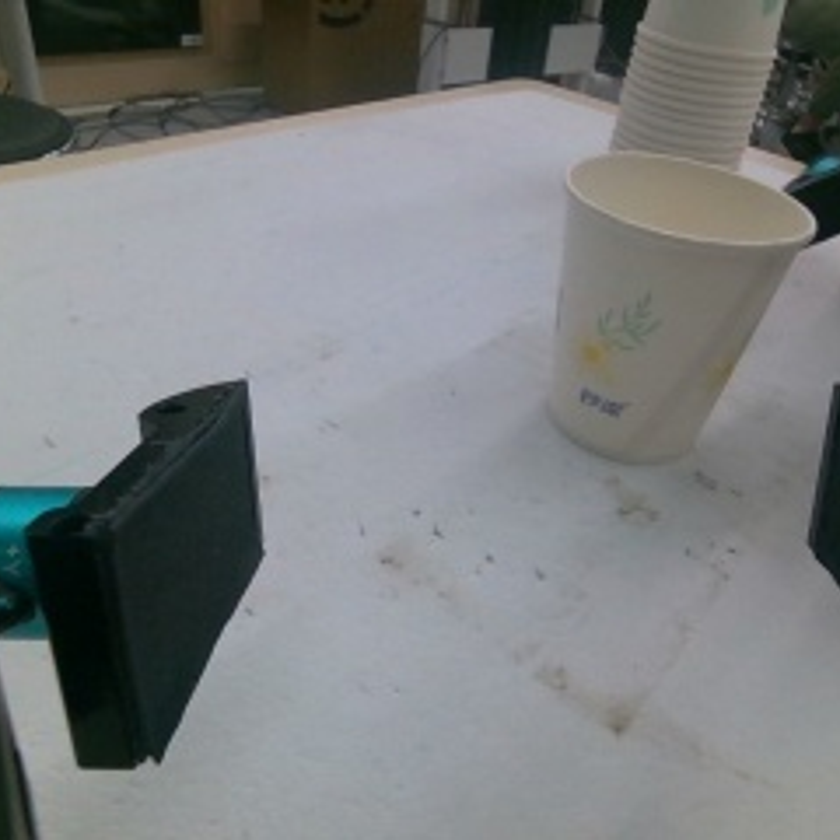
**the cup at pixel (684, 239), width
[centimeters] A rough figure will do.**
about 6 centimeters

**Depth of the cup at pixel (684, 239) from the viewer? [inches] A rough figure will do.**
about 8 inches

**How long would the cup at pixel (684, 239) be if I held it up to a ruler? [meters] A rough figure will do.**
about 0.10 meters

